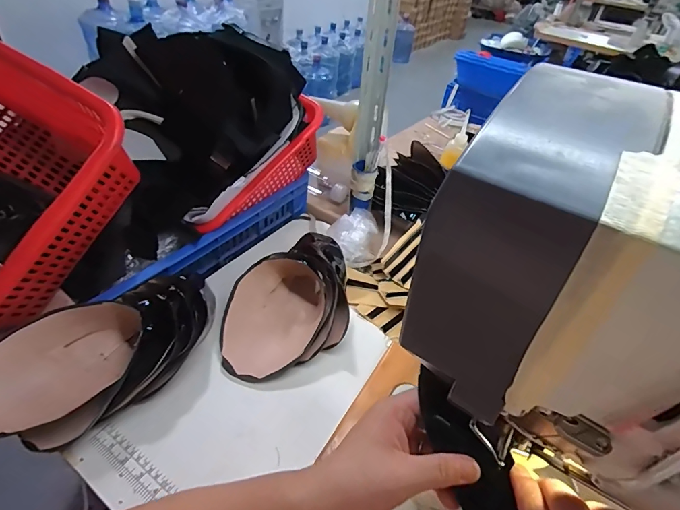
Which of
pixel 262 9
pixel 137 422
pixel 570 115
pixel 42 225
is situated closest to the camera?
pixel 570 115

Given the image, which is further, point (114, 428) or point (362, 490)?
point (114, 428)

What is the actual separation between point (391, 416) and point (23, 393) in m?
0.403

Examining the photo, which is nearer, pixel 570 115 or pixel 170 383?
pixel 570 115

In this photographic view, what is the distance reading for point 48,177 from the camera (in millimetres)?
583

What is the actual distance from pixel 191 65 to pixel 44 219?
1.127 ft

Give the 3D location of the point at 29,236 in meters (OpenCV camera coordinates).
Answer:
(-0.324, -0.021, 0.411)

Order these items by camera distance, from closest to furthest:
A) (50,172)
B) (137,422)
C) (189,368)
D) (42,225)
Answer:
(42,225) < (137,422) < (189,368) < (50,172)

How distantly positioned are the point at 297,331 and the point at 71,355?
27.7 cm

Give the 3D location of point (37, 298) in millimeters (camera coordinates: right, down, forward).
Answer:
(-381, 53, 498)

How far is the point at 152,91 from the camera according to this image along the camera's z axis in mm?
658

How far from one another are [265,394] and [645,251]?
0.470 metres

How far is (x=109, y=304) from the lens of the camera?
48.9 centimetres

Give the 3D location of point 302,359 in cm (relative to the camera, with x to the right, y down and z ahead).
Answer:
(-5.0, 13.9, 52.8)

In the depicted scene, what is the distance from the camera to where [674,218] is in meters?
0.105

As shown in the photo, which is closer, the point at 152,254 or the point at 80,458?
the point at 80,458

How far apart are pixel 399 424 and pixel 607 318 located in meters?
0.203

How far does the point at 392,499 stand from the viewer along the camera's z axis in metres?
0.270

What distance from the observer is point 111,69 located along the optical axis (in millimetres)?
637

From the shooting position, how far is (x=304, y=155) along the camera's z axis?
0.735 m

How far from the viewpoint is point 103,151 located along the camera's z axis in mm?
446

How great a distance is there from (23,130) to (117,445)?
490 millimetres

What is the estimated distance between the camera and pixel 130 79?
64.3cm
